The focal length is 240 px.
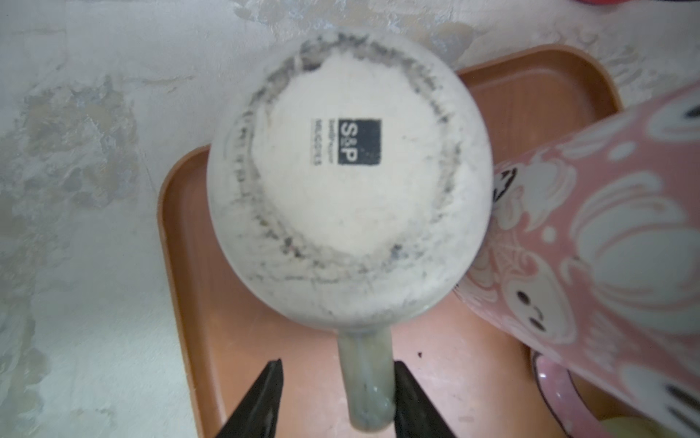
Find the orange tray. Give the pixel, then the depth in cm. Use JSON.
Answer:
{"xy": [531, 95], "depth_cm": 14.9}

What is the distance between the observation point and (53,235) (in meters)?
0.155

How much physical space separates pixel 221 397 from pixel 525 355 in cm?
17.4

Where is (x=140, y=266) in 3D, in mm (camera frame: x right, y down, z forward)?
(-121, 32, 152)

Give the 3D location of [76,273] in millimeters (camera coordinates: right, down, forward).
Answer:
(-161, 37, 152)

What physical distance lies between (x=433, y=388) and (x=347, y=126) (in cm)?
14.6

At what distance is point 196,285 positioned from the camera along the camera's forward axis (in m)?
0.146

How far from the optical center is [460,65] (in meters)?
0.156

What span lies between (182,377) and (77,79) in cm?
19.3

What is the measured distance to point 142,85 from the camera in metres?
0.161

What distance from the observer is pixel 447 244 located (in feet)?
0.198

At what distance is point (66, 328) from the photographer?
15.0 centimetres

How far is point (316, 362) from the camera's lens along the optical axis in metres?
0.140

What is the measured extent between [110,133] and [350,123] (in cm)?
18.1

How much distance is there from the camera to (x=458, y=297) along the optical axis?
14.0cm

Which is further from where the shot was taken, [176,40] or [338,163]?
[176,40]

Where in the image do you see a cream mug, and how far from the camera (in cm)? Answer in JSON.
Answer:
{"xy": [348, 178], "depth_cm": 6.1}

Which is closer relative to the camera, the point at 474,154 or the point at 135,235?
the point at 474,154
